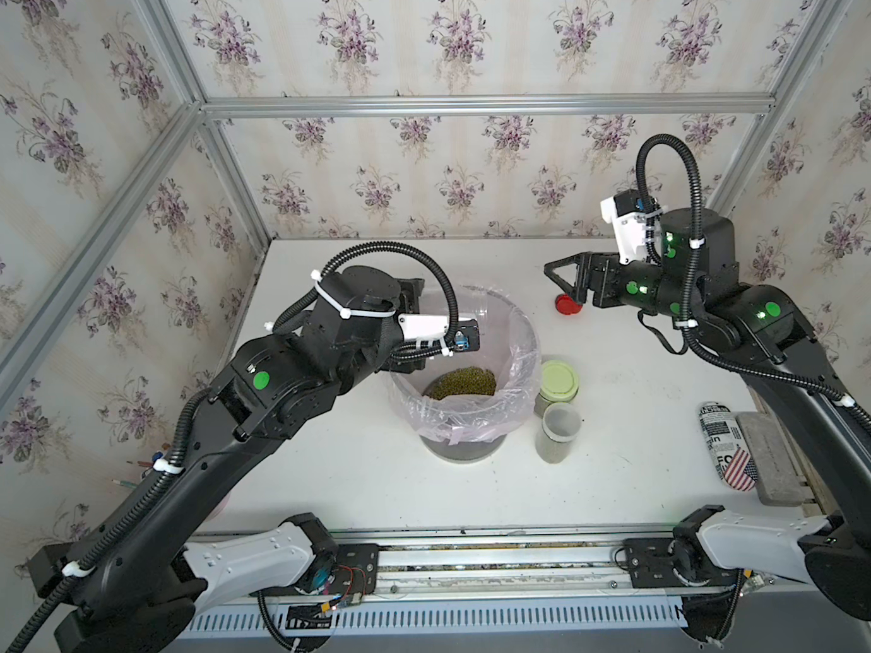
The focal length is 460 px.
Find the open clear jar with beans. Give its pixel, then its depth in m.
(553, 441), 0.786 m
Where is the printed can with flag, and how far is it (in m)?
(725, 441), 0.852 m
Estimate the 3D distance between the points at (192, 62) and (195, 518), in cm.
86.7
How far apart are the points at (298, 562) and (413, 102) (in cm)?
84.2
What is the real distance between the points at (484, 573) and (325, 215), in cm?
89.9
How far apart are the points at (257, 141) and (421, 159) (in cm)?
36.9
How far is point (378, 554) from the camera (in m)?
0.765
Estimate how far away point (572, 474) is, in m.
0.848
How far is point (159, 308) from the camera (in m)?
0.869
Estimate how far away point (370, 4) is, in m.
0.850
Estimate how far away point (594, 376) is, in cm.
96.5
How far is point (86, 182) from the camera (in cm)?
70.2
